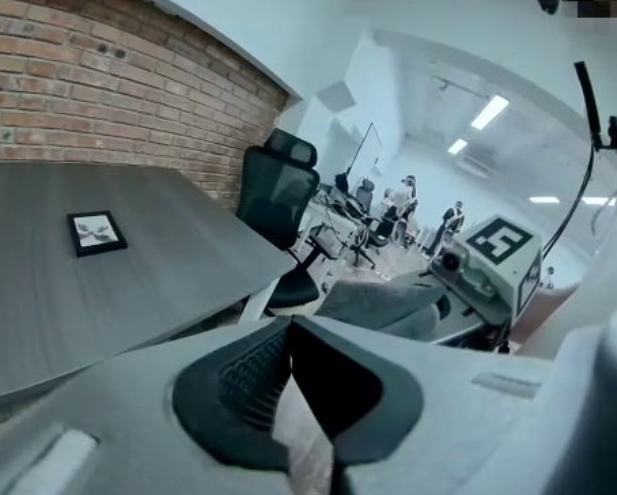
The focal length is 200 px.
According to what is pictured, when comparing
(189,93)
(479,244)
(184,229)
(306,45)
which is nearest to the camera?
(479,244)

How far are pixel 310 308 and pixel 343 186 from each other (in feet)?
3.544

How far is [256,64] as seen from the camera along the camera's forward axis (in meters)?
0.796

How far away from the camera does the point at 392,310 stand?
155mm

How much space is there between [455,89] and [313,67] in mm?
2920

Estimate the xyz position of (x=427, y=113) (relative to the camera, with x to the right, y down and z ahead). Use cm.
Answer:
(257.0, -271.8, 344.2)

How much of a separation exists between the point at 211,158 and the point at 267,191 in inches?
15.39

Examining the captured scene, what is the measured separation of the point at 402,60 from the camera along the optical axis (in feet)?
7.198

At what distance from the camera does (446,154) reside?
3860 mm

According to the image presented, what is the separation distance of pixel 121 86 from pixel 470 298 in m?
1.119

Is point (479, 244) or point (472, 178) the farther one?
point (472, 178)

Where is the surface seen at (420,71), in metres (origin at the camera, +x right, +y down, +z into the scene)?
(1.823, -2.657, 2.288)

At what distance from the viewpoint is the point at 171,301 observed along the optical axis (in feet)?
1.114

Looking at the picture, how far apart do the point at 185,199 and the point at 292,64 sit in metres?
0.998

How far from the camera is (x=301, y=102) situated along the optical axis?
1.207 m

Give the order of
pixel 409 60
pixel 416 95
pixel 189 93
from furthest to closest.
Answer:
pixel 416 95 > pixel 409 60 > pixel 189 93

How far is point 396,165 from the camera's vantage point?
4.309 meters

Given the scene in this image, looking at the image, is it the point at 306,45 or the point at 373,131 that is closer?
the point at 306,45

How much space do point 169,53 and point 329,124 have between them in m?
1.325

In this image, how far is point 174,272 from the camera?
0.397 meters

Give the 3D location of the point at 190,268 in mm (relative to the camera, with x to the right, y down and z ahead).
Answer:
(-269, 55, 432)

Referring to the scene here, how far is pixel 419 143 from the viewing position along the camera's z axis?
4043 millimetres

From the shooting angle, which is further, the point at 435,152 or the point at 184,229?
the point at 435,152
